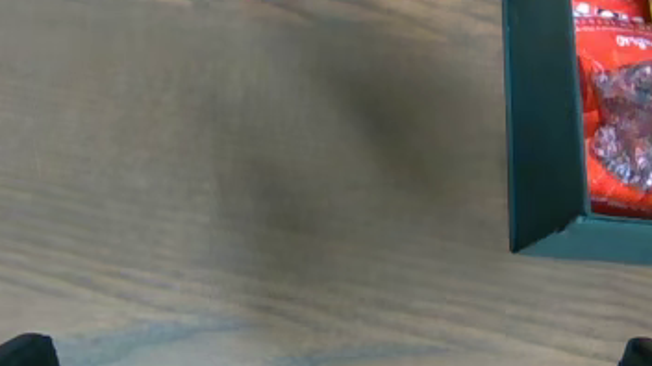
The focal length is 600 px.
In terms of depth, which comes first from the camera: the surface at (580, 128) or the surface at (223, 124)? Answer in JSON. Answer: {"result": "surface at (580, 128)"}
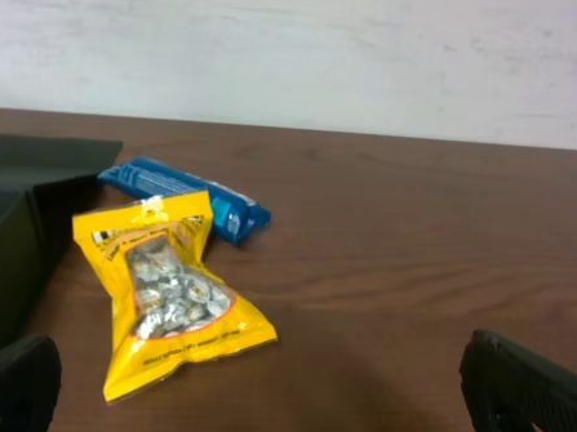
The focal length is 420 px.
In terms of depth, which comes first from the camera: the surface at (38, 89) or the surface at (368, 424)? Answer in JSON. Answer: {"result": "surface at (368, 424)"}
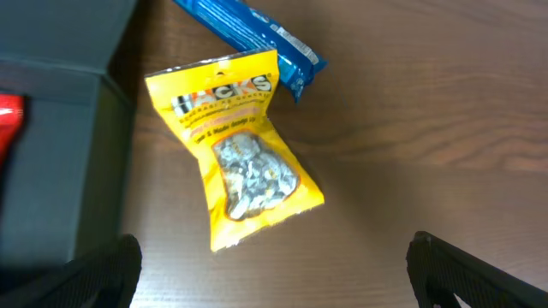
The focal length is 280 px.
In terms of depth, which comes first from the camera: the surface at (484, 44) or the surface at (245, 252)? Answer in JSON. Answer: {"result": "surface at (245, 252)"}
